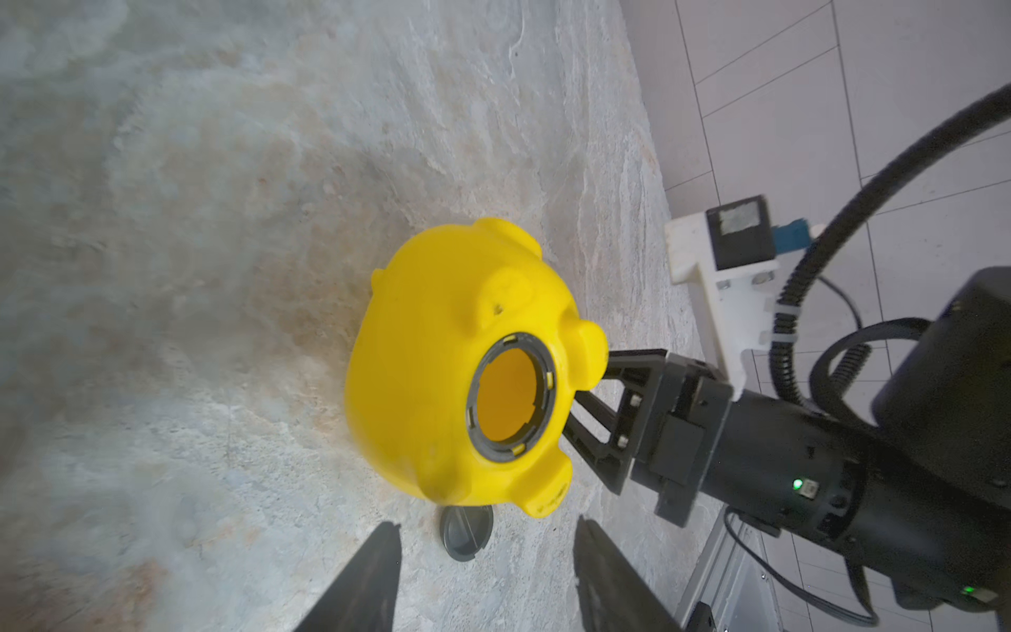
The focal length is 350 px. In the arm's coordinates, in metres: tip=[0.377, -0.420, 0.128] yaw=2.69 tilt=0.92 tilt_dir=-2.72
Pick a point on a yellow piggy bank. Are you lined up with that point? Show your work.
Yellow piggy bank: pixel (427, 372)
Spot straight below the gripper: (429, 506)
Offset right in the picture ≈ -0.007 m
Offset up in the picture ≈ 0.041 m
Picture right, in the arm's axes = (cos(yaw), sin(yaw)) = (cos(2.69), sin(2.69)) = (-0.900, 0.436)
Picture up, in the arm's axes = (-sin(yaw), cos(yaw)) = (-0.436, -0.900)
Move = offset right · picture right + offset up · picture up = -0.007 · (-0.900, 0.436) + 0.041 · (-0.436, -0.900) = (-0.012, -0.040) m
Target = tip + move = (0.377, -0.420) + (-0.012, -0.040) = (0.365, -0.460) m
Length of the move = √((-0.012)² + (-0.040)²) = 0.042 m
Lined up (within 0.02 m)? 0.042 ≥ 0.02, so no
